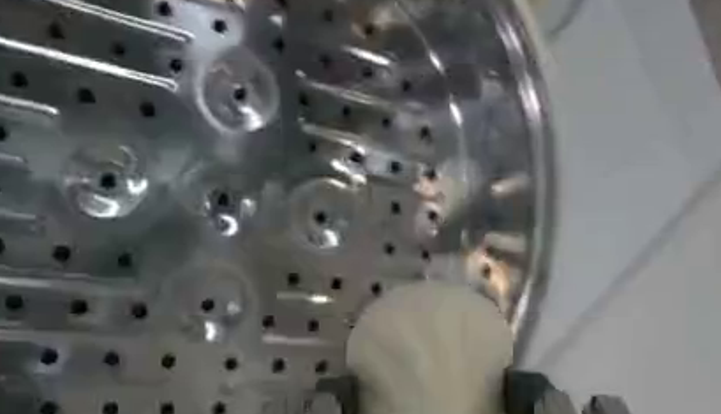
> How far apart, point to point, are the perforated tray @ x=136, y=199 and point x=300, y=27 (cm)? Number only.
11.7
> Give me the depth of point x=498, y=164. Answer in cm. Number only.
30.7
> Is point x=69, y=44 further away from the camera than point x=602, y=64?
No.
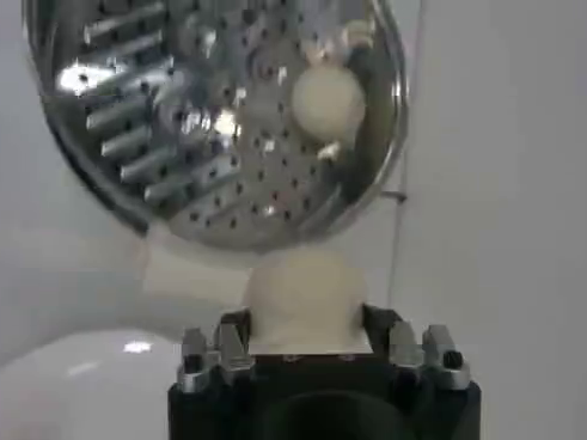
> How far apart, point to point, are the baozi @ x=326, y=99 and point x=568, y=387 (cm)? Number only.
34.2
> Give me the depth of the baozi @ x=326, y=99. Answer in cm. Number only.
35.7
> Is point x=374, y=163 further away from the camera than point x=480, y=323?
No.
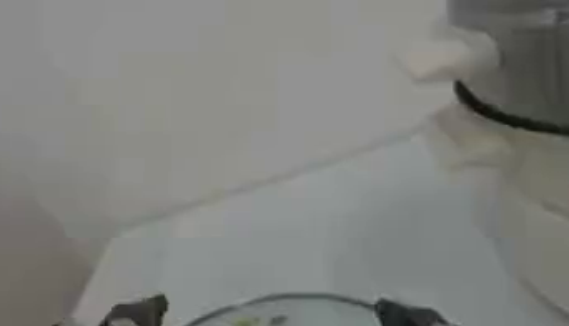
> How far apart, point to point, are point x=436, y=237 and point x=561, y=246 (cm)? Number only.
17.1
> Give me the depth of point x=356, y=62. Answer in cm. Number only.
66.8
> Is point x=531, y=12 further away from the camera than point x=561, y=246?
No.
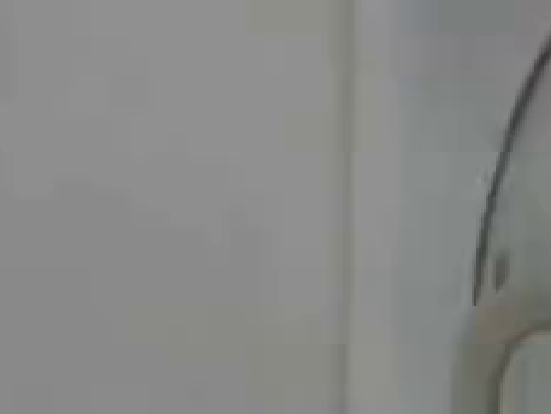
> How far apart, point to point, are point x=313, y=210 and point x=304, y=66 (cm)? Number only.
10.5
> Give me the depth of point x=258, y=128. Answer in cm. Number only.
57.7
